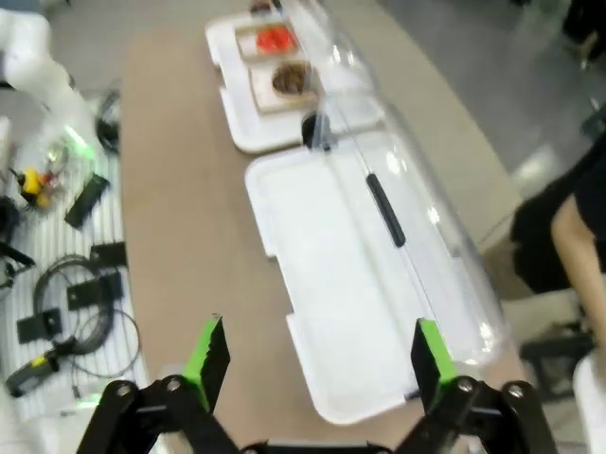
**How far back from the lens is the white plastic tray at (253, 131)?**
0.650 m

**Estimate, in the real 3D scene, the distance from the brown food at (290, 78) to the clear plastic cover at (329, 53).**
0.187 m

